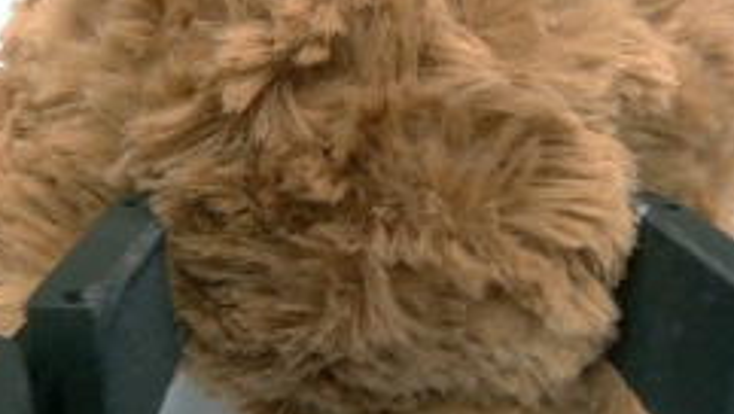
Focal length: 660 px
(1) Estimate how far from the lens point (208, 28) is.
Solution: 0.09 meters.
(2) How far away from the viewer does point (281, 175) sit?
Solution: 0.08 meters.
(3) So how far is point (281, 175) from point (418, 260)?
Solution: 0.02 meters.
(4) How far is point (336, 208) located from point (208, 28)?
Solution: 0.03 meters.
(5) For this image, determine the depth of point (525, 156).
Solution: 0.08 meters.
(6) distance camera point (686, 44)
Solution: 0.09 meters.
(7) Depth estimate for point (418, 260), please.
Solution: 0.08 meters.
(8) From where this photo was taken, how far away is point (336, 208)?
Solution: 0.08 meters.
